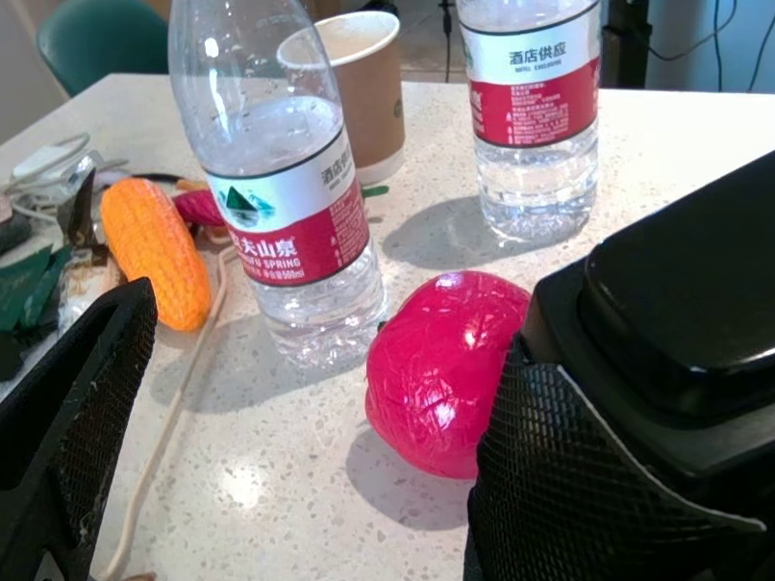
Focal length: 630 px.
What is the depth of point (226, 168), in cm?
24.0
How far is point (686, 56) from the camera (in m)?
1.440
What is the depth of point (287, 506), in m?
0.269
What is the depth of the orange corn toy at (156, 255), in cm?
37.8
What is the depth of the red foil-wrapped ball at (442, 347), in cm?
24.4
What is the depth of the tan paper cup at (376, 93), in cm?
40.7
